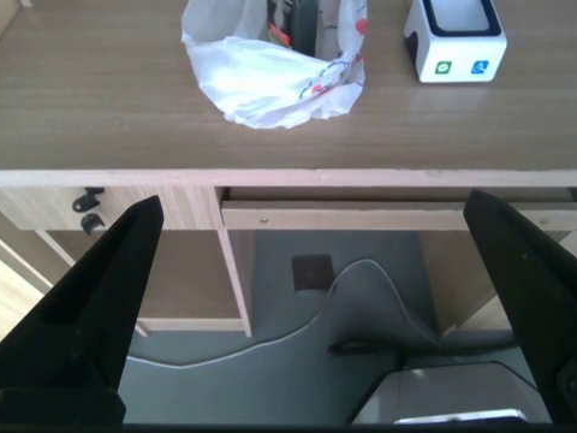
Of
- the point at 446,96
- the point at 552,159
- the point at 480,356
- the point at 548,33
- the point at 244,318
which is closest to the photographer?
the point at 552,159

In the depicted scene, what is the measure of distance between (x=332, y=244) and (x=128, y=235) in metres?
1.079

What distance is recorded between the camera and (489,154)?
17.45 inches

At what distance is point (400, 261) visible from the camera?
113.7 centimetres

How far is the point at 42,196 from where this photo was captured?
47.4 centimetres

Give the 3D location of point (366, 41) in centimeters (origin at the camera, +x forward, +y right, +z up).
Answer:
(56.4, 10.9, 24.3)

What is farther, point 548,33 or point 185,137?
point 548,33

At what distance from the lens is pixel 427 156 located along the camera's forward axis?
438 mm

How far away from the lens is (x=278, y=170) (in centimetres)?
42.3

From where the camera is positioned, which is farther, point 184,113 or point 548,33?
point 548,33

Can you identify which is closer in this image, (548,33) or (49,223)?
(49,223)

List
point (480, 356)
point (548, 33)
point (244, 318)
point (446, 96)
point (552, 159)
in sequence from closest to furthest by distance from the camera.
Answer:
1. point (552, 159)
2. point (446, 96)
3. point (548, 33)
4. point (244, 318)
5. point (480, 356)

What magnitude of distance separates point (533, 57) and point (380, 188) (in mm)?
281

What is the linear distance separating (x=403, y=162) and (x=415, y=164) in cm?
1.3

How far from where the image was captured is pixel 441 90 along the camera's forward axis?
19.76 inches

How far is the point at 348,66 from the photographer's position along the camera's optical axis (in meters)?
0.443

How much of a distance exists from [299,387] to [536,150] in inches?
28.83

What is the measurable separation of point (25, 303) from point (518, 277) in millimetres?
810

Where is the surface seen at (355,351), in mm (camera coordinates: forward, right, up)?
(991, 167, -338)

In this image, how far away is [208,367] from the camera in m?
0.970

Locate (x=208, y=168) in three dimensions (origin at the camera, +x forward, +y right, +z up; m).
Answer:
(0.420, -0.084, 0.049)

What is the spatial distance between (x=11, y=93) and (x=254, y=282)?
74.1 cm

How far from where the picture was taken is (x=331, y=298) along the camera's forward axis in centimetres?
107.0
